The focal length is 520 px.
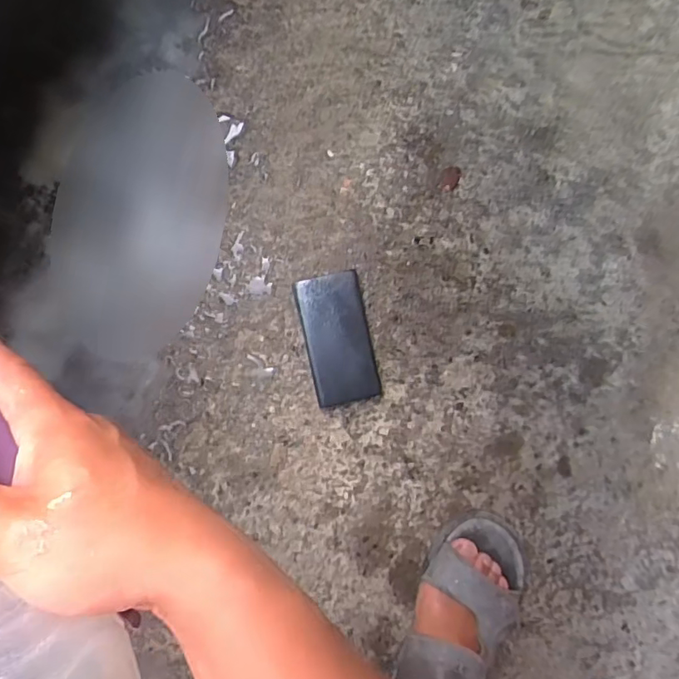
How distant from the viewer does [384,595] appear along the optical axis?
555 millimetres

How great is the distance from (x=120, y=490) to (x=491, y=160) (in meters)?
0.49

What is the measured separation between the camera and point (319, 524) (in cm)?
54.9

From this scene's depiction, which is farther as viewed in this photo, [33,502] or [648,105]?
[648,105]

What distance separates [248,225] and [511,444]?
361 mm

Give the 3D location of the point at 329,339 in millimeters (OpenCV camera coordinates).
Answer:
(-10, 0, 517)

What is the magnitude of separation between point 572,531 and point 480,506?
0.10 meters

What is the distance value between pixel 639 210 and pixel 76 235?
23.30 inches

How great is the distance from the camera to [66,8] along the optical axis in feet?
1.71

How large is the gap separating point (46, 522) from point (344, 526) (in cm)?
40.1

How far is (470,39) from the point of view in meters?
0.54

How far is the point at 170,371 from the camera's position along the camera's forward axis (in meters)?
0.54

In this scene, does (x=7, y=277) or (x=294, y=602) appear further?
(x=7, y=277)

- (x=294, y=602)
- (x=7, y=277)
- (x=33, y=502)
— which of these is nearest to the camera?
(x=33, y=502)

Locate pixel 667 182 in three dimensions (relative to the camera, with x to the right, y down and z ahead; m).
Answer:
(0.346, -0.165, 0.548)

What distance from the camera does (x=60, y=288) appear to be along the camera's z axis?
0.54 m

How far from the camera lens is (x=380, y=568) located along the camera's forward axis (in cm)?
55.3

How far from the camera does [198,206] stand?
0.54 m

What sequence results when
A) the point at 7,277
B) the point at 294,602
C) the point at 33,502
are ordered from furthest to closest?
1. the point at 7,277
2. the point at 294,602
3. the point at 33,502

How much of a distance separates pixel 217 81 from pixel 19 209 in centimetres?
23.9

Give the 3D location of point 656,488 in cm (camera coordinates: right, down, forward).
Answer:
(34.3, 16.2, 56.3)

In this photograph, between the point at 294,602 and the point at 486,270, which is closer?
the point at 294,602

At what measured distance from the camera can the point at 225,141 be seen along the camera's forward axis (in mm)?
536
